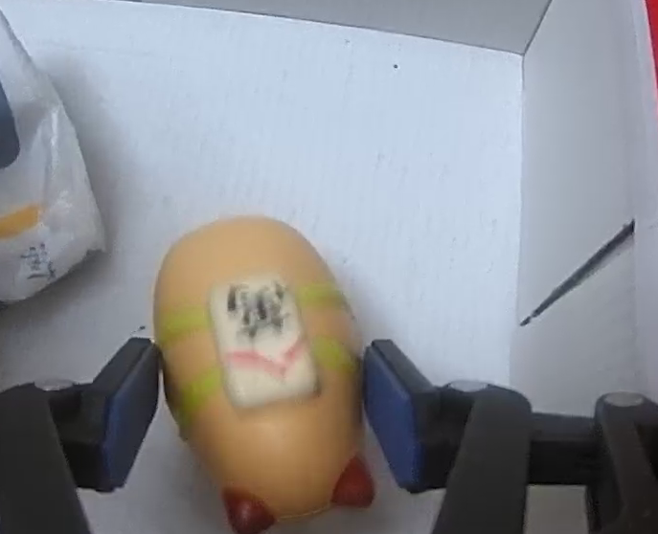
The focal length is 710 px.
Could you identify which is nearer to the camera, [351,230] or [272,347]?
[272,347]

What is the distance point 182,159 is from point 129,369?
11.0 cm

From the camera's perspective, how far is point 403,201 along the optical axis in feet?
0.72

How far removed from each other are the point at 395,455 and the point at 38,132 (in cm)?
13.3

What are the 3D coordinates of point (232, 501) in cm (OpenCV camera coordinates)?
(-1.7, 4.5, 12.9)

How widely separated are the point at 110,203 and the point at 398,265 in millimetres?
90

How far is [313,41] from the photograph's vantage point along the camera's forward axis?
0.24m

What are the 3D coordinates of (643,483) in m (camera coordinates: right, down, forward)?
(0.035, 0.025, 0.072)

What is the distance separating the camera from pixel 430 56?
23.8 centimetres

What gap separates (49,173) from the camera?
0.18 metres

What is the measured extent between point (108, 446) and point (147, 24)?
0.18 metres

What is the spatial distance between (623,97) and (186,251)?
100 mm

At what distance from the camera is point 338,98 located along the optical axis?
23.0cm

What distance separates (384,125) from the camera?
9.00 inches

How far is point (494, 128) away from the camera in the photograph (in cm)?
23.1

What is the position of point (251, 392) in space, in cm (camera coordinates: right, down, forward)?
(-1.4, 2.3, 12.7)

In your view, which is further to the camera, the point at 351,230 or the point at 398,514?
the point at 351,230

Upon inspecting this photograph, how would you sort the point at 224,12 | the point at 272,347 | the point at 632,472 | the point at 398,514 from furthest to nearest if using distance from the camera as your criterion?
the point at 224,12 → the point at 398,514 → the point at 272,347 → the point at 632,472

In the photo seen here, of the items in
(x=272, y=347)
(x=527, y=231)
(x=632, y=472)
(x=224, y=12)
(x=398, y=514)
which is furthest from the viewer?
(x=224, y=12)

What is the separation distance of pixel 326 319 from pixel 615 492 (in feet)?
0.24

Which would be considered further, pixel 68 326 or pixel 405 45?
pixel 405 45

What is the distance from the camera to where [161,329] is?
5.70 inches

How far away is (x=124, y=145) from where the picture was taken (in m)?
0.22
